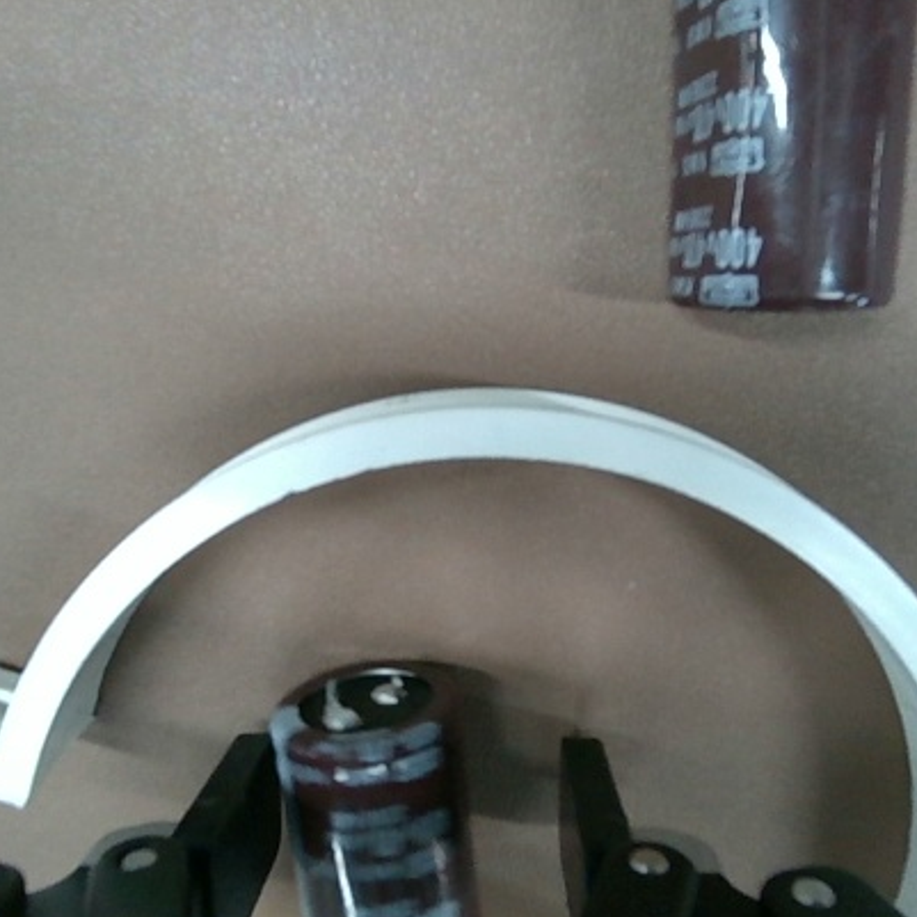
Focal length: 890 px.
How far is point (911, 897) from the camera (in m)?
0.153
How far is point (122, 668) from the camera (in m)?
0.158
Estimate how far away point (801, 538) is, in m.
0.122
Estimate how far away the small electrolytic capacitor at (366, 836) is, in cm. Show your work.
Real size ≈ 2.8 cm
Edge pixels: (291, 849), (467, 819)
Apparent size = √((467 − 291)² + (849 − 819)²) = 179 px
Distance from the camera = focal length × real size / apparent size = 890 × 2.8 / 179 = 13.9 cm
